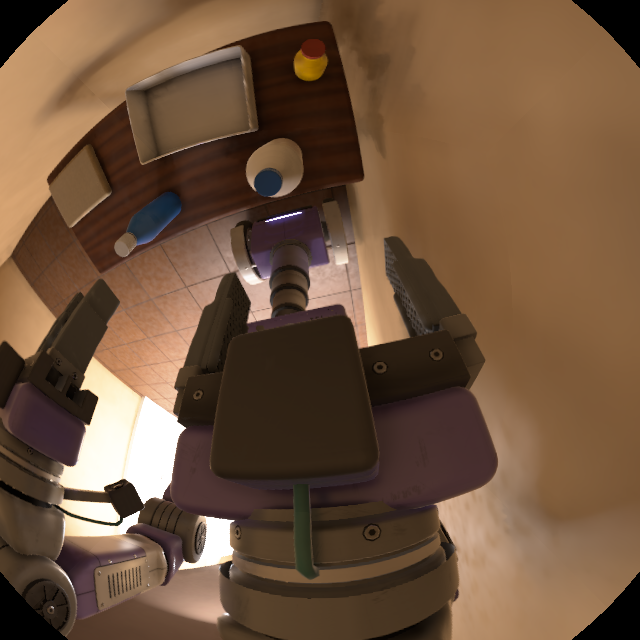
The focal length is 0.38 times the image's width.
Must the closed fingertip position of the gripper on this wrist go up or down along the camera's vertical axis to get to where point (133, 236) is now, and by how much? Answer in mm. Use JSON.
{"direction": "up", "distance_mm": 117}

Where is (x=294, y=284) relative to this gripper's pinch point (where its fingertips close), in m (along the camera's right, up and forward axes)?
(-0.084, 0.093, 0.693)

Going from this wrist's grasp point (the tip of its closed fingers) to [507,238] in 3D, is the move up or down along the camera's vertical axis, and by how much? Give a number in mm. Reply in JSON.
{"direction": "up", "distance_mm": 44}

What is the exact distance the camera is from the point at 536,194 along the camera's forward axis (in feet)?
0.382

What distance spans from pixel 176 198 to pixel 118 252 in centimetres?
20.8

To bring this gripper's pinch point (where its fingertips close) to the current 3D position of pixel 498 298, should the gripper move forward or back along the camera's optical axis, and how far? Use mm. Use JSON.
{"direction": "forward", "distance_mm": 56}

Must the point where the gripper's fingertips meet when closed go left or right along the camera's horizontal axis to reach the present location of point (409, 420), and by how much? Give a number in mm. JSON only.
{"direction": "right", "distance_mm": 27}

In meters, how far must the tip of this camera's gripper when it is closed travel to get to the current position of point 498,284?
0.197

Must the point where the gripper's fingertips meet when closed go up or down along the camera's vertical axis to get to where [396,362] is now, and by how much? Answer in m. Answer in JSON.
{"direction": "down", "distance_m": 0.044}

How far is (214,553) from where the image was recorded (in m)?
2.623

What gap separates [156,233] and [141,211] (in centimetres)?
5.7

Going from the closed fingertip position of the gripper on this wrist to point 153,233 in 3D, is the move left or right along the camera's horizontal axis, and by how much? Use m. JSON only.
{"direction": "left", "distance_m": 0.318}

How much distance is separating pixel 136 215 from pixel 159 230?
0.062 meters

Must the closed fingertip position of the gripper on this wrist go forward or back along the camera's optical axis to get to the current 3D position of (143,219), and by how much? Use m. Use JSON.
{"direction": "forward", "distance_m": 0.194}

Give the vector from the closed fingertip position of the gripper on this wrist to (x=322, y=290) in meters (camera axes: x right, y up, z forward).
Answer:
(0.023, 0.177, 1.569)

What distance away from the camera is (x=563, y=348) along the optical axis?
12.2 centimetres

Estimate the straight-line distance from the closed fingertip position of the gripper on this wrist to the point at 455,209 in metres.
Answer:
0.226

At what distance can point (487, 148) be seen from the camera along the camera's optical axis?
0.149 m

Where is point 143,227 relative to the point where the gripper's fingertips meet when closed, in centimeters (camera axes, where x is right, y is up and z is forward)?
(-32.2, 14.0, 19.5)

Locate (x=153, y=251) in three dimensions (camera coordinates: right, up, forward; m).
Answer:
(-1.122, 0.461, 1.344)
